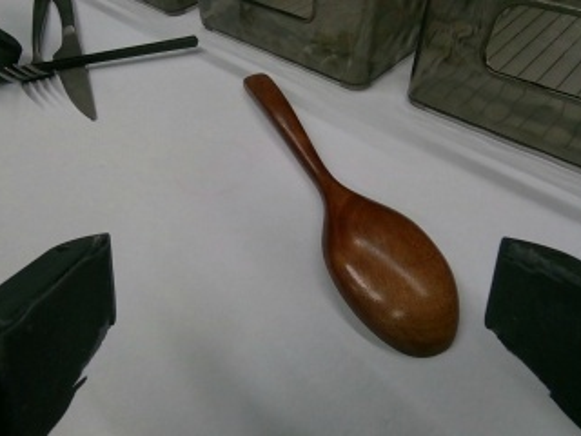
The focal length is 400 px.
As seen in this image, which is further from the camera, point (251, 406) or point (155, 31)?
point (155, 31)

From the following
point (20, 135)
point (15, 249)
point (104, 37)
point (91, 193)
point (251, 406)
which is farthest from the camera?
point (104, 37)

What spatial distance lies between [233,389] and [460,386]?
0.071 metres

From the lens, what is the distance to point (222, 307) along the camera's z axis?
0.479ft

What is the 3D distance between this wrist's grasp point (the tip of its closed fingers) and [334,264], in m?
0.039

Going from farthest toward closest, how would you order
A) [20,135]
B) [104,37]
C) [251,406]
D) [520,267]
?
[104,37], [20,135], [251,406], [520,267]

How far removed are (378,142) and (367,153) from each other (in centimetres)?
1.0

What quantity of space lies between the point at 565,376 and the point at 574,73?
0.723ft

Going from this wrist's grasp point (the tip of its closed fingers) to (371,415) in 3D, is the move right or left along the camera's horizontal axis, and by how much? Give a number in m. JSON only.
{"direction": "right", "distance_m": 0.025}

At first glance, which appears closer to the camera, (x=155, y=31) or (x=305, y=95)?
(x=305, y=95)

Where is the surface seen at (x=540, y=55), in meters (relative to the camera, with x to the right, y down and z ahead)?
(0.146, -0.096, 0.243)

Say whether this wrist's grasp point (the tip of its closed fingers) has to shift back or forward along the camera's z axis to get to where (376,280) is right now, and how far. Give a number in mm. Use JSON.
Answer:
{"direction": "forward", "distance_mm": 26}

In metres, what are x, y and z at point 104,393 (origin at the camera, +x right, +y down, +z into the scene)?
(-0.062, 0.059, 0.127)

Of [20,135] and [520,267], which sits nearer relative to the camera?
[520,267]

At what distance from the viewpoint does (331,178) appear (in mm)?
179

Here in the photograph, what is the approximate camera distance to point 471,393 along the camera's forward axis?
0.411ft

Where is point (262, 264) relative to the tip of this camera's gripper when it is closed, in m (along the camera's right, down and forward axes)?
(-0.011, 0.012, 0.045)

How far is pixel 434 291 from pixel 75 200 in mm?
164

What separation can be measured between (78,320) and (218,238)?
99 millimetres

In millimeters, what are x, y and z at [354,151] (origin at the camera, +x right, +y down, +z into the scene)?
(31, -33, 198)

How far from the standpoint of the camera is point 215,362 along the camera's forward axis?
133mm

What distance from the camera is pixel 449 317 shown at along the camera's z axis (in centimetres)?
13.3

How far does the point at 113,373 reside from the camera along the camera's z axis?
0.431 ft

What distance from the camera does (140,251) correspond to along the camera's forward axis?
0.164 meters

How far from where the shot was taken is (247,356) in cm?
13.4

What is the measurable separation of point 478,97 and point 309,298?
5.10 inches

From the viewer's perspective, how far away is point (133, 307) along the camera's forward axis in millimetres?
147
